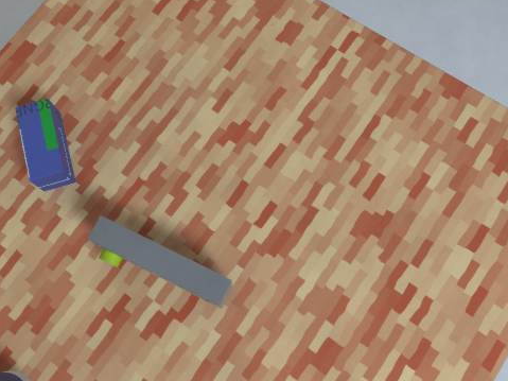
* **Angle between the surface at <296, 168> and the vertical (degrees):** 90
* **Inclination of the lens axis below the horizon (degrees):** 76
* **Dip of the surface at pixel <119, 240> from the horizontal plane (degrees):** 0
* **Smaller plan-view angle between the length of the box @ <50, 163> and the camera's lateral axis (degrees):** 73
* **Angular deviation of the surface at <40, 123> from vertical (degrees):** 90
